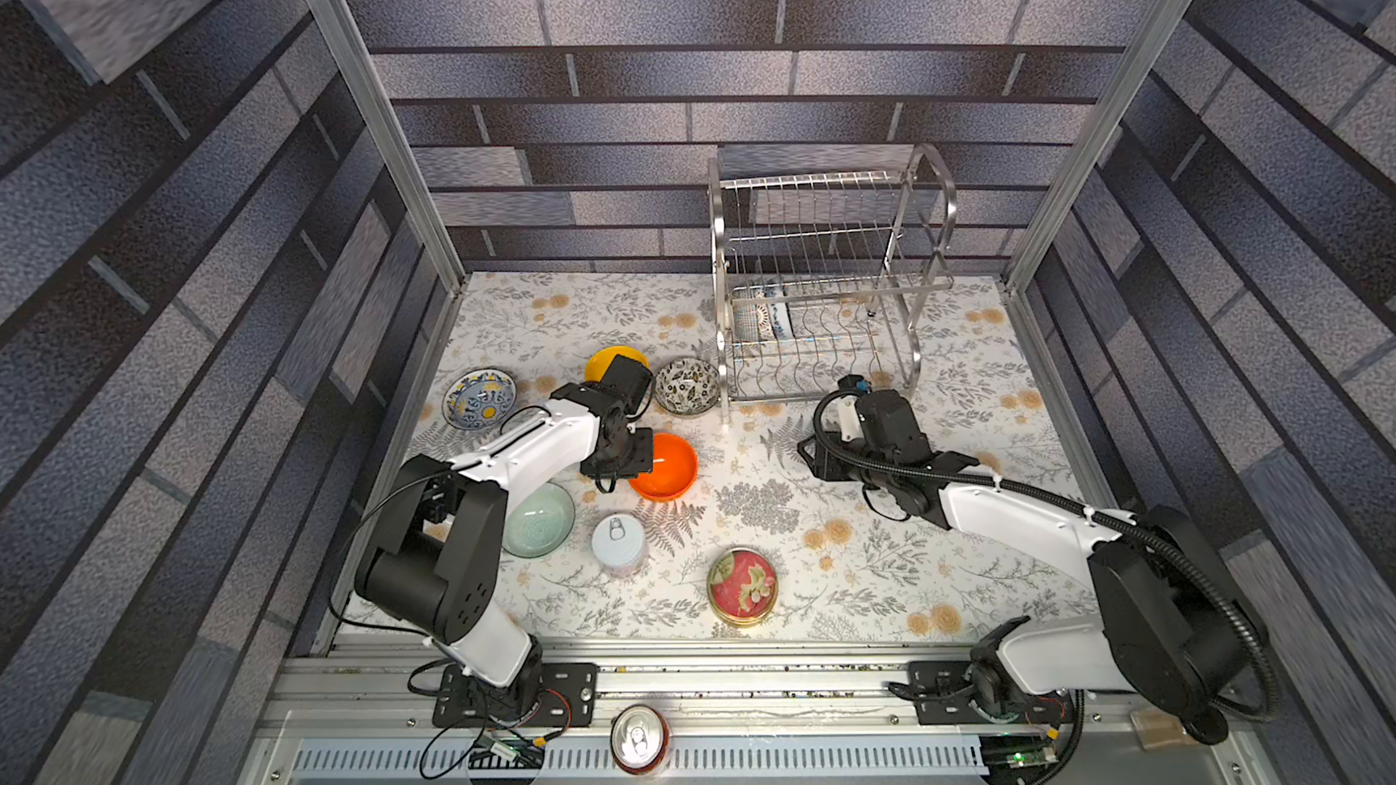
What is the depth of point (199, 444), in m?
0.641
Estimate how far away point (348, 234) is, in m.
0.917
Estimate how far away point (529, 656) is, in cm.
66.0
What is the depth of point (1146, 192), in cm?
90.4
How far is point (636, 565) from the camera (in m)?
0.824
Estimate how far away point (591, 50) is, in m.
0.911
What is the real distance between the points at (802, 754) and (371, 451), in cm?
79.6
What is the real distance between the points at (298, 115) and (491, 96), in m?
0.279
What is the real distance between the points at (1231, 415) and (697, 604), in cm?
74.7
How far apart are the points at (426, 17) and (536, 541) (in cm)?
78.9
